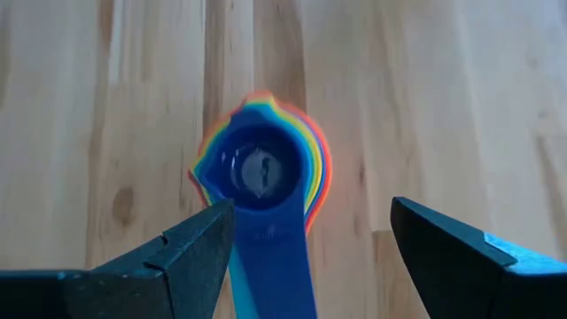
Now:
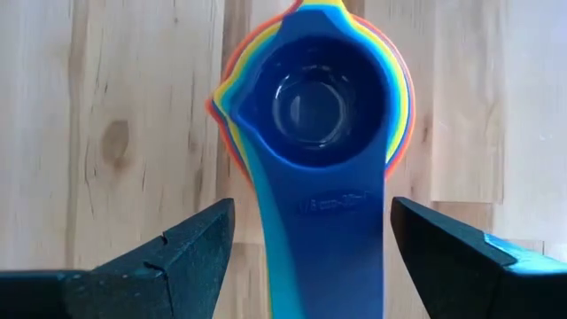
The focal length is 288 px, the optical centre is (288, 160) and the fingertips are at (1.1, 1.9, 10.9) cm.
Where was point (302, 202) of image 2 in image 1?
[251, 235]
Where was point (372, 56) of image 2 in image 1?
[290, 135]
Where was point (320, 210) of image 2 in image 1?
[263, 240]
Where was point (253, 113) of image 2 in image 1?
[216, 177]
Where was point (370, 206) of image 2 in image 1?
[297, 237]
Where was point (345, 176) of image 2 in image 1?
[277, 216]
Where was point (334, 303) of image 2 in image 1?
[280, 308]
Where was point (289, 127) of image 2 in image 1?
[241, 185]
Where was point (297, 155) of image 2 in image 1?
[245, 204]
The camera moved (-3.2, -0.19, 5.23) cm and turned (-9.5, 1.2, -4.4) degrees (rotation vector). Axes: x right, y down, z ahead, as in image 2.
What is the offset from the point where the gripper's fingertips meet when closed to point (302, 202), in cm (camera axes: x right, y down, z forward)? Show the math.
Same point in image 1: (251, 235)
Lens distortion: small
Without the rotation = (251, 235) rotated by (9.5, -1.2, 4.4) degrees = (242, 183)
Shift in x = 242 − 302 = -60 px
Pixels from centre = 242 − 288 = -46 px
Depth = (focal length × move right − pixels from centre × move ahead) ÷ shift = (288 × (-3.2) − (-46) × 5.23) ÷ (-60) = (-921.6 − (-240.58)) ÷ (-60) = -681.02 ÷ (-60) = 11.4 cm
Right of the camera = (x − centre x) × depth ÷ focal length = (302 − 288) × 11.4 ÷ 288 = 0.6 cm
Down from the camera = (y − centre y) × depth ÷ focal length = (202 − 160) × 11.4 ÷ 288 = 1.7 cm
From the fingertips = (right, down, depth) − fingertips = (0.6, 1.7, 11.4) − (1.1, 1.9, 10.9) = (-0.5, -0.2, 0.5) cm
Would the fingertips close on that exact spot? yes
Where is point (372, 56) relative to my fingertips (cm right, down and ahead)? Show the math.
Same point in image 1: (290, 135)
Lens distortion: small
Without the rotation = (290, 135) rotated by (9.5, -1.2, 4.4) degrees = (288, 86)
Shift in x = 288 − 372 = -84 px
Pixels from centre = 288 − 288 = 0 px
Depth = (focal length × move right − pixels from centre × move ahead) ÷ shift = (288 × (-3.2) − 0 × 5.23) ÷ (-84) = (-921.6 − 0) ÷ (-84) = -921.6 ÷ (-84) = 11.0 cm
Right of the camera = (x − centre x) × depth ÷ focal length = (372 − 288) × 11.0 ÷ 288 = 3.2 cm
Down from the camera = (y − centre y) × depth ÷ focal length = (56 − 160) × 11.0 ÷ 288 = -4.0 cm
From the fingertips = (right, down, depth) − fingertips = (3.2, -4.0, 11.0) − (1.1, 1.9, 10.9) = (2.1, -5.9, 0.1) cm
Would the fingertips close on that exact spot? no
